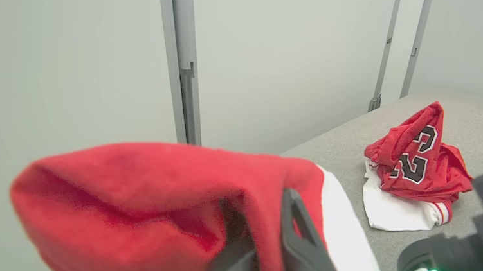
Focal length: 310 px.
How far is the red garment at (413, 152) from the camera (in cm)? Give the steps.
Actual size ≈ 13.1 cm
Edges: (400, 124), (438, 202)
Size in pixels = √((438 - 400)² + (202 - 124)²) = 87 px
Depth = focal length · actual size / size in pixels = 310 · 13.1 / 87 = 46.7 cm
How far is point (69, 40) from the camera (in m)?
0.502
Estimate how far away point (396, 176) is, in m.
0.488
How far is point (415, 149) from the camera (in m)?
0.479
